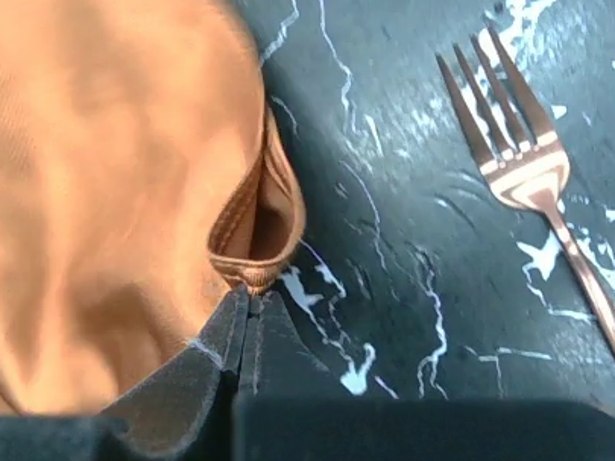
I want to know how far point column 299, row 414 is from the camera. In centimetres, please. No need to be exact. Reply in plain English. Point column 299, row 414 lies at roughly 3cm from the camera.
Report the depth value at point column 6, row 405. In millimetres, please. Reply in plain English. In this image, the depth of point column 6, row 405 is roughly 277mm.
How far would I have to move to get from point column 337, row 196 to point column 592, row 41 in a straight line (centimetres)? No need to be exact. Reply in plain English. The straight-line distance between point column 337, row 196 and point column 592, row 41 is 10cm.
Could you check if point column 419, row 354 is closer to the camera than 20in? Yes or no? yes
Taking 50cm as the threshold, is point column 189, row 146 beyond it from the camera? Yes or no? no
